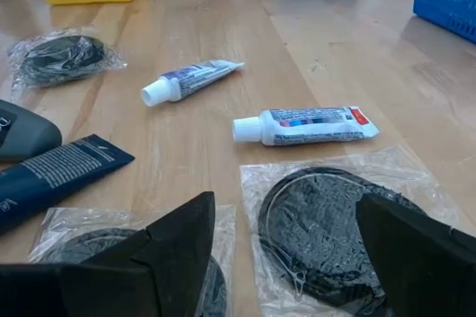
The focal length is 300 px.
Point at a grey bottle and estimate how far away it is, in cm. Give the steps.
Pixel: (4, 133)
Opposite edges: (4, 160), (11, 103)
Span in the image = √((11 − 4)² + (160 − 103)²) = 57 px
Actual span ≈ 4.0 cm
Depth = focal length × actual span ÷ span in the image = 300 × 4.0 ÷ 57 = 21.1 cm
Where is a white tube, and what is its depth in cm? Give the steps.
Pixel: (284, 127)
Opposite edges: (233, 129), (372, 123)
Span in the image = √((372 − 233)² + (129 − 123)²) = 139 px
Actual span ≈ 10.2 cm
Depth = focal length × actual span ÷ span in the image = 300 × 10.2 ÷ 139 = 22.0 cm
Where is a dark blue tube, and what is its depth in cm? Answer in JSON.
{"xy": [9, 196], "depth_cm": 15.8}
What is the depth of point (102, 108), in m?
0.251
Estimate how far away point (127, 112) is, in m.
0.248
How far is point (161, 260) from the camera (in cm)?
6.3
